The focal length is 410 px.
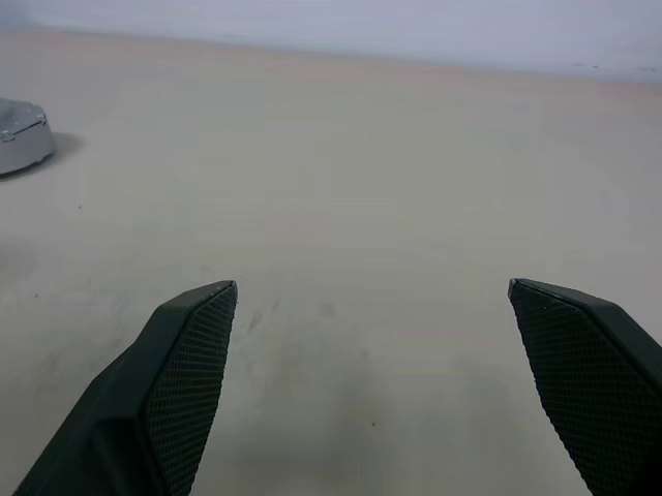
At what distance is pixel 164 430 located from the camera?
0.063 m

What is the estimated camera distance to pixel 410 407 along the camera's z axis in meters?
0.146

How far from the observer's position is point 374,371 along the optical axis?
16.0cm

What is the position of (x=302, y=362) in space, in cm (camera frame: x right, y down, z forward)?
(-1.0, 4.6, 16.4)

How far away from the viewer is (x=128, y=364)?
0.211 feet

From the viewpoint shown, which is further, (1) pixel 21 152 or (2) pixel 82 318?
(1) pixel 21 152

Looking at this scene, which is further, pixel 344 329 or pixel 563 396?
pixel 344 329

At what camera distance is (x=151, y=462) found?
6.0 centimetres

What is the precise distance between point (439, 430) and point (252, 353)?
76mm

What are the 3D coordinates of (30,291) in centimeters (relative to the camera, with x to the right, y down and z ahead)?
(-14.1, 2.1, 19.2)

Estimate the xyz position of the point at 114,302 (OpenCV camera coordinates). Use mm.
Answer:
(-99, 25, 189)

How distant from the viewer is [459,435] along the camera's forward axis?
135mm

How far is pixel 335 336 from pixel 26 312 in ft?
0.459

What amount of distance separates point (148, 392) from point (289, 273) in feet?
0.481

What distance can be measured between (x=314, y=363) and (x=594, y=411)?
10.7 centimetres

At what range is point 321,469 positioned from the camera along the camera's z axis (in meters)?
0.129

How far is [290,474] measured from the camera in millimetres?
126

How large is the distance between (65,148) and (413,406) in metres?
0.310

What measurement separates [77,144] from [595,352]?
0.354 metres

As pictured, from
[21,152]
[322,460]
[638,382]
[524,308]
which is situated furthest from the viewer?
[21,152]

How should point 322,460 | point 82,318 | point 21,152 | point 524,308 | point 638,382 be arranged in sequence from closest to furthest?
point 638,382 → point 524,308 → point 322,460 → point 82,318 → point 21,152

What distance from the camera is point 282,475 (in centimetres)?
12.5

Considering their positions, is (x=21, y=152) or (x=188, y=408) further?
(x=21, y=152)
